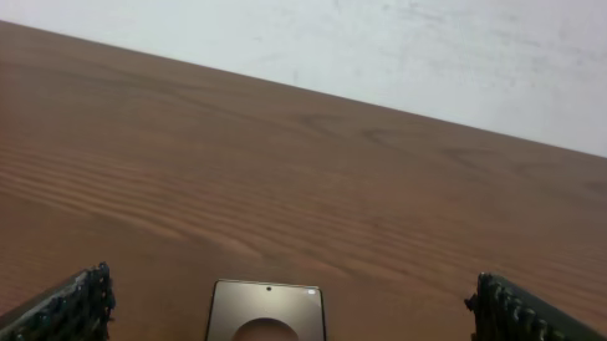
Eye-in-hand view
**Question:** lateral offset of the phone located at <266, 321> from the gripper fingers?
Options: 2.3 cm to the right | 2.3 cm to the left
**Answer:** 2.3 cm to the left

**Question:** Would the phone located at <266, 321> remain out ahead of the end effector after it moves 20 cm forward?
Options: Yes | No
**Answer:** No

